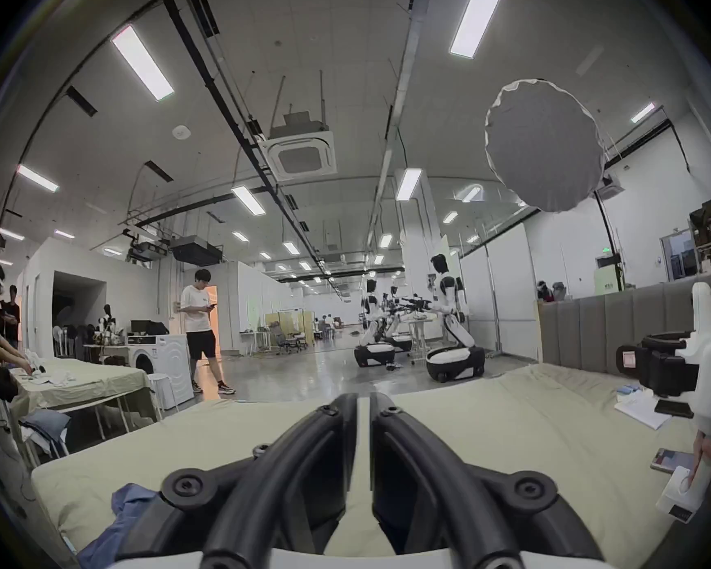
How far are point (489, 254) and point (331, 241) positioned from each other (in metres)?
6.864

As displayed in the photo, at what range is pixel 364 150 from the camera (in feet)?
18.431

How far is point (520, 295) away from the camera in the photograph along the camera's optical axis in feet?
8.414

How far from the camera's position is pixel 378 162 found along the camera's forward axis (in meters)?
6.171

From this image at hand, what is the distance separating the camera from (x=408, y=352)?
16.211 ft

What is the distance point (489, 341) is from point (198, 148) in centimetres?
746.7

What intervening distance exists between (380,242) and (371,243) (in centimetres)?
64.9

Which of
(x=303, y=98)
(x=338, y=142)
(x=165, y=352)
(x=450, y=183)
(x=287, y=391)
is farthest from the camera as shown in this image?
(x=450, y=183)

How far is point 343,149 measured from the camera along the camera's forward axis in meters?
5.513

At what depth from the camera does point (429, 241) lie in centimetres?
651.4

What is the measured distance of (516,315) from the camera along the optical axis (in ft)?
8.738

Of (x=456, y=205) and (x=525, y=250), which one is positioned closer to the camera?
(x=525, y=250)

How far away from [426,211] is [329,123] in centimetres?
378.2

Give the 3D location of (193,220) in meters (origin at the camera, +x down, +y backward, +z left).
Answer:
(-2.351, -6.807, 5.764)

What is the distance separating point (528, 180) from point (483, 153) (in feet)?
20.231

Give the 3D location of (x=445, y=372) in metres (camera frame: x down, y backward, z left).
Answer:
(1.018, -2.421, -1.046)

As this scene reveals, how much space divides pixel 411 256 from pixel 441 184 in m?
3.145

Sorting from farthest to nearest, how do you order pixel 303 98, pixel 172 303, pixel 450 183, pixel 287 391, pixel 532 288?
pixel 450 183
pixel 172 303
pixel 303 98
pixel 287 391
pixel 532 288

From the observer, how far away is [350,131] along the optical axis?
4856mm

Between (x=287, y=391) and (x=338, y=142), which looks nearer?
(x=287, y=391)

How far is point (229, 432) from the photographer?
0.670 m

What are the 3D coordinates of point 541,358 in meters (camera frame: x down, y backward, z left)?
(0.426, -1.032, -1.095)

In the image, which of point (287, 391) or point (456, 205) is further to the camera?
point (456, 205)
